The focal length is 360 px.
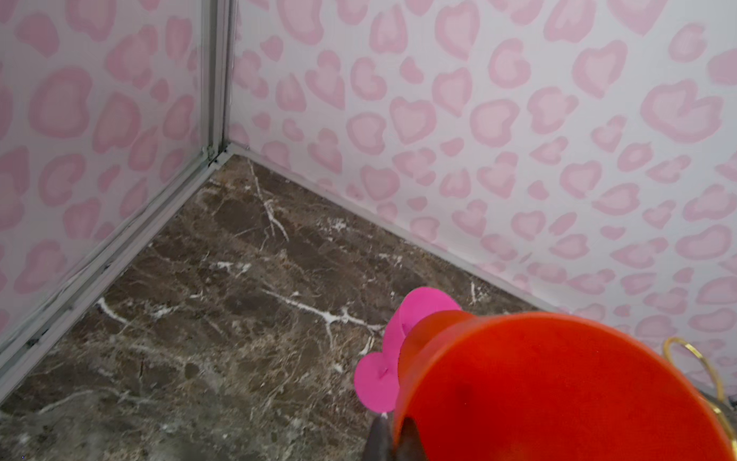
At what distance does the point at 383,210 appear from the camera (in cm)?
66.9

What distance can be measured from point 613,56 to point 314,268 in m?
0.478

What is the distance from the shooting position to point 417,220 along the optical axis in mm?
668

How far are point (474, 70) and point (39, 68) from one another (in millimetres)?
458

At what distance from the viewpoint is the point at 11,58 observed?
311mm

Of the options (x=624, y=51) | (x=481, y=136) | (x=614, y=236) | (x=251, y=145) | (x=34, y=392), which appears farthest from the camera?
(x=251, y=145)

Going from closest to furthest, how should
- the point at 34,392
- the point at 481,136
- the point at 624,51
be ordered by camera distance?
the point at 34,392
the point at 624,51
the point at 481,136

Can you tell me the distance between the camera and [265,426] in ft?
1.364

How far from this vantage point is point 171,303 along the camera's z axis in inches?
18.11

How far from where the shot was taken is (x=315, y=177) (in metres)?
0.661

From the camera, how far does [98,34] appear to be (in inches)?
14.67

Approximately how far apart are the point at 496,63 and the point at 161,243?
497 mm

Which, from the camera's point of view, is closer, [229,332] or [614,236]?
[229,332]

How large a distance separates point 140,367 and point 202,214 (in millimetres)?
211

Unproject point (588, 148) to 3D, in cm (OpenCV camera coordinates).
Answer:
(31.7, -11.1, 49.3)

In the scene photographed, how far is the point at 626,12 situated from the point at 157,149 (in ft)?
2.069

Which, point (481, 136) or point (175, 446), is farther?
point (481, 136)

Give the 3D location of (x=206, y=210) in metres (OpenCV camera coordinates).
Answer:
(-0.238, -0.028, 0.553)

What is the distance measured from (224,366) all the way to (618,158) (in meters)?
0.588

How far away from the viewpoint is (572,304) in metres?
0.693

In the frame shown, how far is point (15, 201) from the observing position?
1.220ft

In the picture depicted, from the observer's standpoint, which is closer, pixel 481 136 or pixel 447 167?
pixel 481 136

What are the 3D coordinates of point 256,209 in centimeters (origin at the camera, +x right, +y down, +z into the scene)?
(-17.5, -3.0, 58.2)
